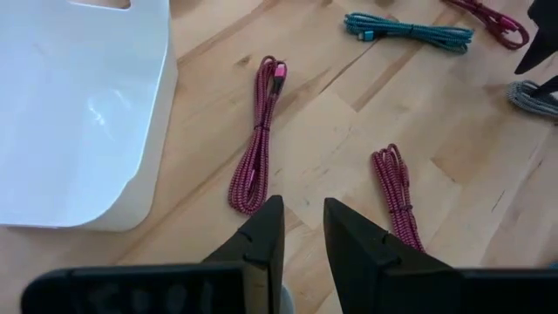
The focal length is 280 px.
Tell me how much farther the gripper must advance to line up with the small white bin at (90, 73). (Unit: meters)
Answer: 0.186 m ahead.
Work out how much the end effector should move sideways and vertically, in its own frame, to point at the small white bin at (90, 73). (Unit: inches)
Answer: You'd move 7.7 in to the left and 1.6 in up.
